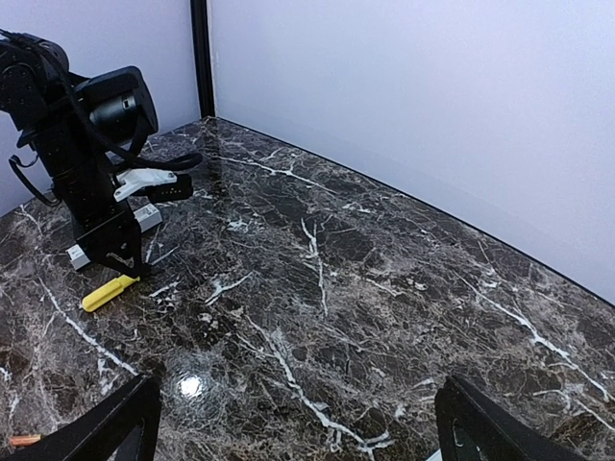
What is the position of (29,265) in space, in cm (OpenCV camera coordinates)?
(-41.0, 5.2, 38.5)

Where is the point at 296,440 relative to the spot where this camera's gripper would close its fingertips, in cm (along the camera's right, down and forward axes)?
(-0.2, 13.0, 15.4)

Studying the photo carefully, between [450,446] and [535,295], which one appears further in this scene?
[535,295]

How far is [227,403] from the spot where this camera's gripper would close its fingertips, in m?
0.22

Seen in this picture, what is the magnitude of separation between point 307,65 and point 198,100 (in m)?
0.38

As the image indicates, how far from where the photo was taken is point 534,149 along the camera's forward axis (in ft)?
1.24

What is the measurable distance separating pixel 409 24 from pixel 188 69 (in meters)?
0.57

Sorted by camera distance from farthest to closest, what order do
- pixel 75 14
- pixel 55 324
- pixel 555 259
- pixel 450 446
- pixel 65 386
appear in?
pixel 75 14 → pixel 555 259 → pixel 55 324 → pixel 65 386 → pixel 450 446

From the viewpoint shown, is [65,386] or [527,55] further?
[527,55]

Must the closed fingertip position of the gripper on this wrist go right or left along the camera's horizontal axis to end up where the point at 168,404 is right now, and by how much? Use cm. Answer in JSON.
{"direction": "left", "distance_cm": 12.2}

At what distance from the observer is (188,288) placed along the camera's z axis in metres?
0.38

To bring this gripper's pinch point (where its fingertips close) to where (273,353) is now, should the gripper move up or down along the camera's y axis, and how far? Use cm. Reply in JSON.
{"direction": "down", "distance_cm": 7.1}

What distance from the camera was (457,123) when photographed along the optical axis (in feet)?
1.46

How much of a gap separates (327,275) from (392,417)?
0.19 m

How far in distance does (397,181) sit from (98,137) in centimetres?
48.0

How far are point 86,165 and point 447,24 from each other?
48.8 centimetres

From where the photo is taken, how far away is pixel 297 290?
379mm

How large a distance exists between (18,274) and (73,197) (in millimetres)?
243

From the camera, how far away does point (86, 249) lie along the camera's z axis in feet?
0.93

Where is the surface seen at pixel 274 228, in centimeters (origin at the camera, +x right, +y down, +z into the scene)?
(-3.4, -0.4, 46.3)

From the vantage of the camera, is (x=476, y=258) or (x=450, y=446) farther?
(x=476, y=258)

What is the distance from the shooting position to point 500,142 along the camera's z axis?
0.41 meters

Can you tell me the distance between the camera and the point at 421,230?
1.530 ft

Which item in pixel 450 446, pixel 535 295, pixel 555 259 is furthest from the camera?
pixel 555 259

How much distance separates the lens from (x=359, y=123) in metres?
0.56

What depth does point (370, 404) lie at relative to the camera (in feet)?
0.90

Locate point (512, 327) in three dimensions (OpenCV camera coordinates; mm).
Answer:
(262, 117, 333)
